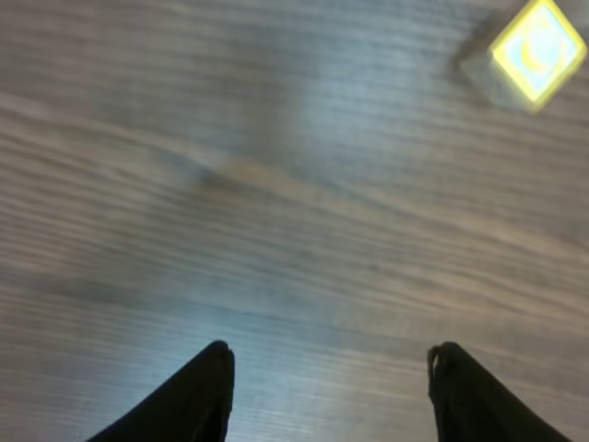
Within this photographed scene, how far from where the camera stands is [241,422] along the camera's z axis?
212mm

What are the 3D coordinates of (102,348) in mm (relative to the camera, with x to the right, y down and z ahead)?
(-91, 61, 198)

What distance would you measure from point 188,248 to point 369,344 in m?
0.103

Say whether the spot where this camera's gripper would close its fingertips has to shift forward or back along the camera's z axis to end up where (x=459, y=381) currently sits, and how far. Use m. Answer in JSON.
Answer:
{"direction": "back", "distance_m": 0.022}

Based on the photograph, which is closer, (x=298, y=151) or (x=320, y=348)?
(x=298, y=151)

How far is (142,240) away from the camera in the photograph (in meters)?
0.187

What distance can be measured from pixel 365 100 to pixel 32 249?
0.531 ft

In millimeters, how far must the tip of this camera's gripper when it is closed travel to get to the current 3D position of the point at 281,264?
99

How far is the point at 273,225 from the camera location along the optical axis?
0.188 meters

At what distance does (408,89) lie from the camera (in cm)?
17.6

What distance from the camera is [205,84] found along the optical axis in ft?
0.566

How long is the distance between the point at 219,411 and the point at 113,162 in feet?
0.417

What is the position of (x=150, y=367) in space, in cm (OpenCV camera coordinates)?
(-7.0, 7.2, 20.2)

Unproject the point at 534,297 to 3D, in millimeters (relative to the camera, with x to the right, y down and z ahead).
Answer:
(130, 42, 204)

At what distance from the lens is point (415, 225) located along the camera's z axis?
191 mm

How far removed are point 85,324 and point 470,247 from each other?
0.190 metres

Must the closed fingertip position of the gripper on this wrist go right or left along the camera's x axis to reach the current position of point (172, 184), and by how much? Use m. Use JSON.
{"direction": "left", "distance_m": 0.061}

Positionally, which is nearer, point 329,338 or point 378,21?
point 378,21

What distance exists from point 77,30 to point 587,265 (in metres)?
0.266

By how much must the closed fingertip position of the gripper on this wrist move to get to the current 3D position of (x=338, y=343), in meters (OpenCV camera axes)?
(0.015, 0.029, 0.109)

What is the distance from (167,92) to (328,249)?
9.9cm

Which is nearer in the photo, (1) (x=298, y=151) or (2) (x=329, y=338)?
(1) (x=298, y=151)

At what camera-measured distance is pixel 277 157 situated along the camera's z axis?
0.593ft

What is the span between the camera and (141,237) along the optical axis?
18.6cm

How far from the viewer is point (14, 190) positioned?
0.179 metres
